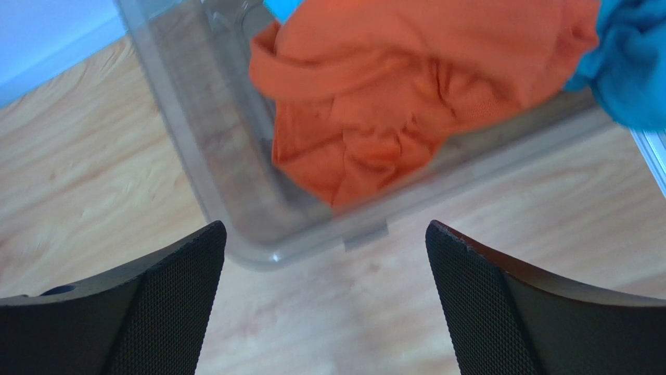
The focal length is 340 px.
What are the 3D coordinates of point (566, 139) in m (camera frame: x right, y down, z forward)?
(0.221, -0.043, 0.309)

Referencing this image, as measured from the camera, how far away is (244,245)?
0.892 ft

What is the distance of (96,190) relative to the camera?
372 mm

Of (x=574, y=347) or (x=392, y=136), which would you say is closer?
(x=574, y=347)

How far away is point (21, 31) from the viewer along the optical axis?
0.340 m

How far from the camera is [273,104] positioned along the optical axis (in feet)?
1.132

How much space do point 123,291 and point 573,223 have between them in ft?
1.182

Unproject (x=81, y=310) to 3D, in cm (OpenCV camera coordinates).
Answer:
(-4.7, 2.3, 6.3)

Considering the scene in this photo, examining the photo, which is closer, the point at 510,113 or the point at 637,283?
the point at 510,113

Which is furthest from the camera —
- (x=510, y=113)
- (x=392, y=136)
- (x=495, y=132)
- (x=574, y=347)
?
(x=495, y=132)

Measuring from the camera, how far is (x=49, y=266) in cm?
38.0

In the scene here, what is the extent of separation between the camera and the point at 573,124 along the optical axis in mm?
308

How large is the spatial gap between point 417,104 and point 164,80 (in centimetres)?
27.1

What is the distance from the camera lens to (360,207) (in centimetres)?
33.4

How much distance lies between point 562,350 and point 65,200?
466mm

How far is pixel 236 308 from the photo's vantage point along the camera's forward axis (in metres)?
0.352

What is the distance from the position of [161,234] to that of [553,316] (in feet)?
1.229

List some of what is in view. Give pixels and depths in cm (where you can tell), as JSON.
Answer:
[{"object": "orange t-shirt", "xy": [375, 101], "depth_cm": 26.2}, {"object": "clear grey plastic bin", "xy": [195, 179]}]
